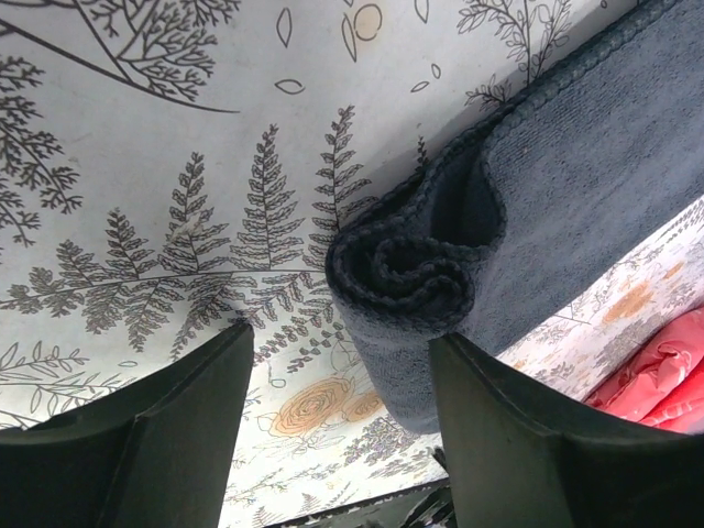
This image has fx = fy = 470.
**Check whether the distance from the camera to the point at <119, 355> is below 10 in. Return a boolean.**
True

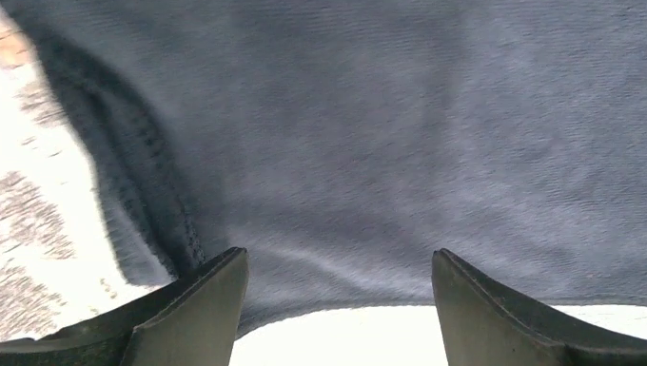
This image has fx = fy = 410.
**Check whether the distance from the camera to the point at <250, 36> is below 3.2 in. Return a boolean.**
False

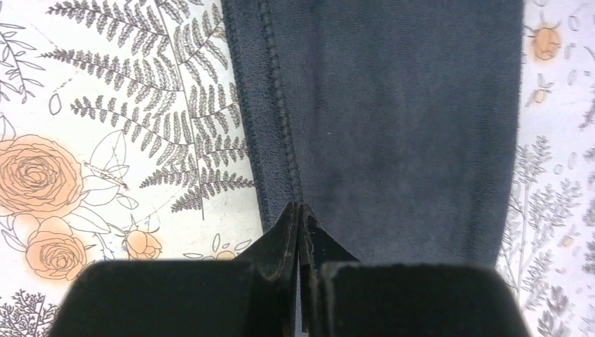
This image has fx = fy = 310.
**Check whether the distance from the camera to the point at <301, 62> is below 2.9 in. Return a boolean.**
False

